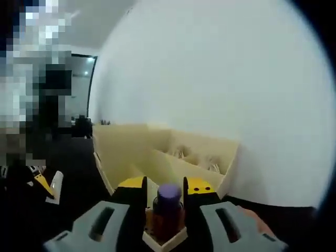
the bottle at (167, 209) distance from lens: 3 in
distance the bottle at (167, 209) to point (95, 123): 63 in
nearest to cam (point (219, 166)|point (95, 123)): point (219, 166)
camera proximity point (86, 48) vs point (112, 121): point (112, 121)
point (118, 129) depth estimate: 13 in
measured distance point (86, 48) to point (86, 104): 52 in
